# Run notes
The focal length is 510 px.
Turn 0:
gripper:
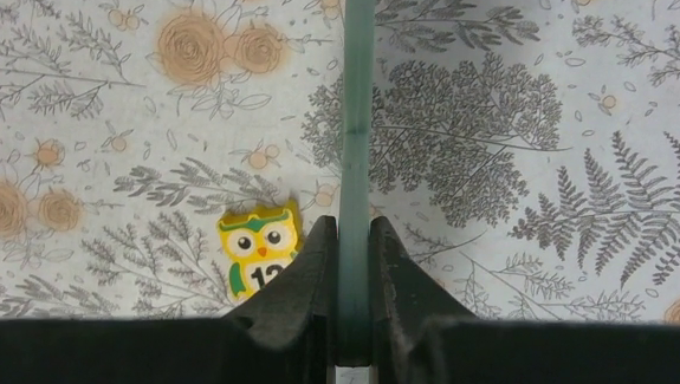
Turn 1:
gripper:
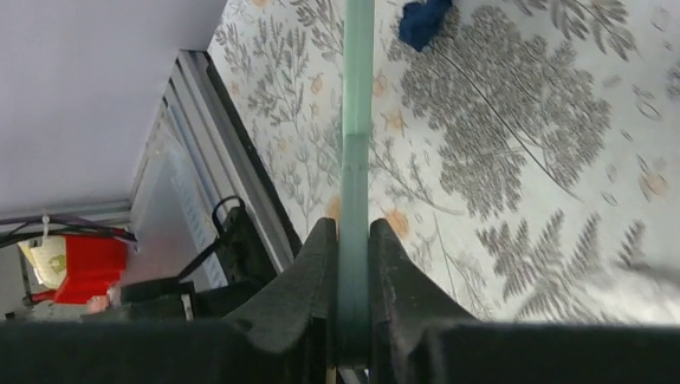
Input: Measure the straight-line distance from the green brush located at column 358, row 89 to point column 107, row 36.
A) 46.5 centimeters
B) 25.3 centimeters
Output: A)
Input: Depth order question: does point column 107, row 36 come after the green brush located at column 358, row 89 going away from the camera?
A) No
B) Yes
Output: B)
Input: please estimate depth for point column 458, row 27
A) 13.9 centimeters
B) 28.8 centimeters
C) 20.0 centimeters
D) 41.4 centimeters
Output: B)
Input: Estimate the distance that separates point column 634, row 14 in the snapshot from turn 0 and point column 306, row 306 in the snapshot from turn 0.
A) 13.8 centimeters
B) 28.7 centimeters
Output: B)
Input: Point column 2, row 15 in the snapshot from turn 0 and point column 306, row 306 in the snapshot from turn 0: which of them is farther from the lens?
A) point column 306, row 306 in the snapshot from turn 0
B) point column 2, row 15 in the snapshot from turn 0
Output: B)
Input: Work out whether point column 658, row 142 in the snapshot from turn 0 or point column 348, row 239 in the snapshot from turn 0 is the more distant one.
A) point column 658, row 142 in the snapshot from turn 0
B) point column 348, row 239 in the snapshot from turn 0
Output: A)
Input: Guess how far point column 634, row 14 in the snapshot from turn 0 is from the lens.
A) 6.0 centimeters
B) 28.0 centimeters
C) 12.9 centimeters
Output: B)
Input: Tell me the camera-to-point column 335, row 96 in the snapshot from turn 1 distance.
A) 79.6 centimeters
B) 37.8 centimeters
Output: B)
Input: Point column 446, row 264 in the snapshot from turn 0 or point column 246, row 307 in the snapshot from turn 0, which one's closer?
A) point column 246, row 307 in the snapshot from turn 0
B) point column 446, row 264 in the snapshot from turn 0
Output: A)
